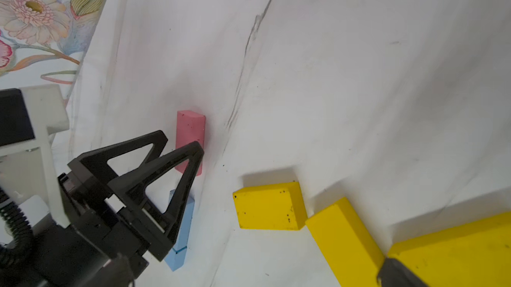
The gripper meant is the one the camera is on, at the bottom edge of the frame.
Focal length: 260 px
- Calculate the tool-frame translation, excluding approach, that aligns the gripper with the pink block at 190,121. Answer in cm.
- Left by 6.4 cm / down by 2.0 cm
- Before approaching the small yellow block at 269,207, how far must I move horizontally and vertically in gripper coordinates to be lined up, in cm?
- Right by 1.2 cm / down by 5.1 cm
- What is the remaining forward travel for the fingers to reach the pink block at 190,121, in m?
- ~0.174 m
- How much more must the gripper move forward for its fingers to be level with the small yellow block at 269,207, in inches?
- ~3.6 in
